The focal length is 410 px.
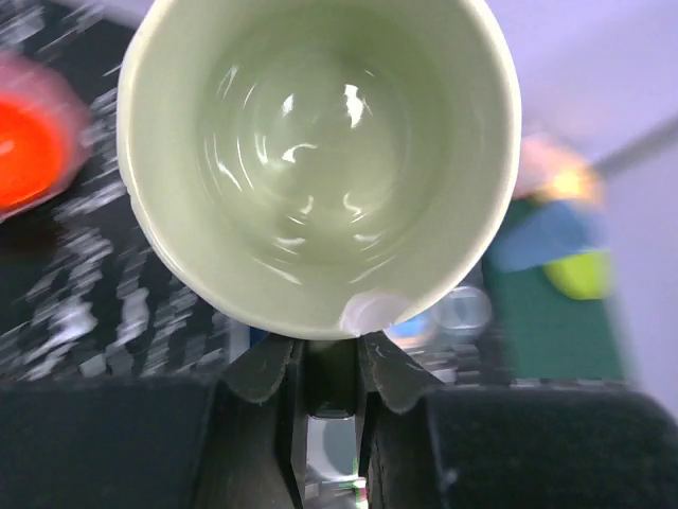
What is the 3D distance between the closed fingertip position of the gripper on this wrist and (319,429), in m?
0.26

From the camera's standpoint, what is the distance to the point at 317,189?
0.13m

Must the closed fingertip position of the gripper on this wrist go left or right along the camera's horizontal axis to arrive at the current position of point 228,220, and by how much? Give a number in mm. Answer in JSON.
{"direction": "left", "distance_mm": 31}

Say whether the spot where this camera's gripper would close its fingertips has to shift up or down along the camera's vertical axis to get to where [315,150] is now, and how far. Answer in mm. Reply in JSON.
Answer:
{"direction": "up", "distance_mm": 53}

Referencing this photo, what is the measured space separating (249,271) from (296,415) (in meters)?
0.04

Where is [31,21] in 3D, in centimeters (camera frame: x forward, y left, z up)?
(47.3, 35.7, 27.3)

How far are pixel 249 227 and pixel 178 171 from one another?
2.7cm

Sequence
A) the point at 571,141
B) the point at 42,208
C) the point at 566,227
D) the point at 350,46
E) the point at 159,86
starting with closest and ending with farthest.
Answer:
the point at 159,86
the point at 350,46
the point at 42,208
the point at 566,227
the point at 571,141

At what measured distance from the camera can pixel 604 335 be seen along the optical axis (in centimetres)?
70.9

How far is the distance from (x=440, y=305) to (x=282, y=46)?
1.187 feet

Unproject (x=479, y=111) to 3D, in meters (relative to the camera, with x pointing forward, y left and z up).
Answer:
(0.100, -0.034, 0.036)

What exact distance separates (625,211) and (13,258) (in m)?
1.02

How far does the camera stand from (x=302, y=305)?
0.11m

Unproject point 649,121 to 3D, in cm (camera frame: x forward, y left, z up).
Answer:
(78.9, -59.8, 26.4)

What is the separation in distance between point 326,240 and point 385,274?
0.02m

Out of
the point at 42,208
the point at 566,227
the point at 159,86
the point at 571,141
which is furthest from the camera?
the point at 571,141

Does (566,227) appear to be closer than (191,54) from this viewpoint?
No

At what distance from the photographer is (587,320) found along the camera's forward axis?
0.70 metres

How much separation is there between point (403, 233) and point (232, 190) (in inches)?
2.07

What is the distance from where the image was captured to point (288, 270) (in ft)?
0.40

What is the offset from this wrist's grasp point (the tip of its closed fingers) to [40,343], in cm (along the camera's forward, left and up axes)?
(22.6, 27.3, -5.8)

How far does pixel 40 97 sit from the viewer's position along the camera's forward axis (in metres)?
0.42

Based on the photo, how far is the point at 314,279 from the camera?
11.9 cm

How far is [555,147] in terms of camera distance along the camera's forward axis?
70.3 cm

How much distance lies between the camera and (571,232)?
22.36 inches

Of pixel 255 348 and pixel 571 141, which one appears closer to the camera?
pixel 255 348

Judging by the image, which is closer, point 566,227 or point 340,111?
point 340,111
